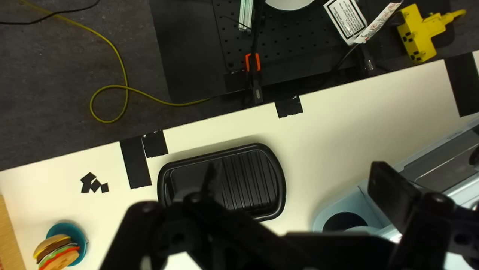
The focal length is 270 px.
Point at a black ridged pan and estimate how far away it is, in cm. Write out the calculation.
Location: (281, 176)
Edge pixels: (162, 166), (285, 186)
Size in pixels = sqrt((285 - 162)^2 + (186 - 166)^2) = 125 px
Physical size ≈ 26.0 cm
Depth = focal length * physical size / size in pixels = 270 * 26.0 / 125 = 56.2 cm
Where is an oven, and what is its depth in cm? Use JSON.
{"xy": [351, 204], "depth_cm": 53.8}
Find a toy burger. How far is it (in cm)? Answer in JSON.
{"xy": [56, 253], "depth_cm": 58.1}
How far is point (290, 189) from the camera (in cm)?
56.3
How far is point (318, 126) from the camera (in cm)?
55.5
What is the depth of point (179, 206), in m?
0.12
